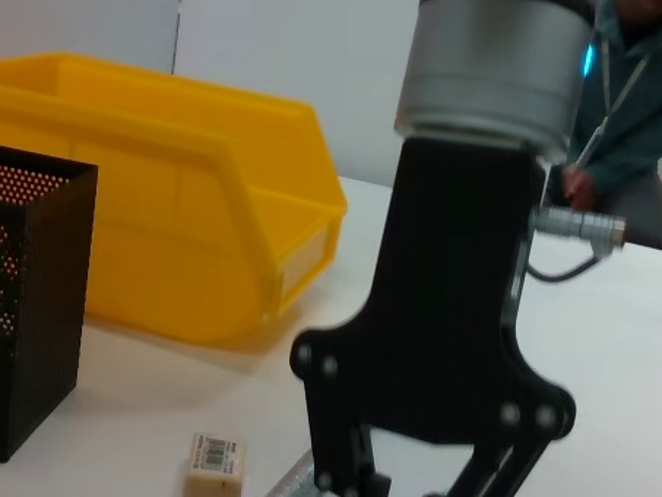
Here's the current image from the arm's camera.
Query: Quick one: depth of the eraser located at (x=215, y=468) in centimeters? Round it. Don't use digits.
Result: thirty-six centimetres
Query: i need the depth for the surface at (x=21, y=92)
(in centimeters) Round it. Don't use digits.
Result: forty-six centimetres
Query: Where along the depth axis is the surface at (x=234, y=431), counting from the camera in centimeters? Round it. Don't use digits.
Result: forty-one centimetres
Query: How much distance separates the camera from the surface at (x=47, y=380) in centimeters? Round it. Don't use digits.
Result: thirty-eight centimetres
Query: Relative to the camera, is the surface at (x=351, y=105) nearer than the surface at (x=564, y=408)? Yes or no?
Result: no
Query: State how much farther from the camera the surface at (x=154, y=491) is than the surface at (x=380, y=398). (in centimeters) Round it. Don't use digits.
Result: ten centimetres
